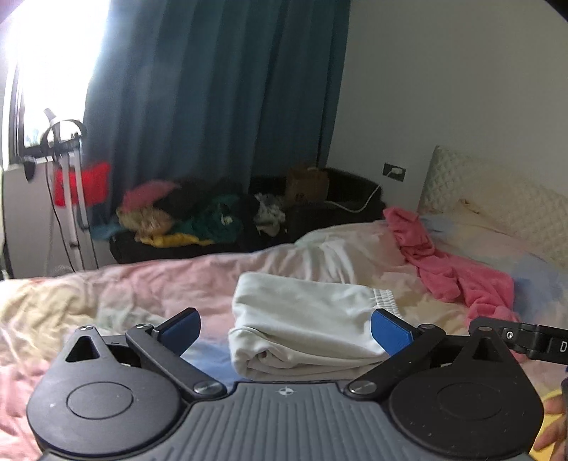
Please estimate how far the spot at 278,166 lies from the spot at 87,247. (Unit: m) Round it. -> About 1.4 m, straight-line.
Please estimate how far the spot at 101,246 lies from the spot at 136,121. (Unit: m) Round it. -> About 0.7 m, straight-line.
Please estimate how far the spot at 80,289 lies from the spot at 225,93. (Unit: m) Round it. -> About 1.5 m, straight-line.
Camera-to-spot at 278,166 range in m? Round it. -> It's about 1.9 m away.
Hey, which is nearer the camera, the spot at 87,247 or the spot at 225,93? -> the spot at 87,247
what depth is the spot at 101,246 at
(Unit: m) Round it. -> Roughly 1.2 m.
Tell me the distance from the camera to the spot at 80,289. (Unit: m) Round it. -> Around 0.5 m.
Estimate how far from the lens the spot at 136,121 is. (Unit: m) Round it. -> 1.2 m or so.
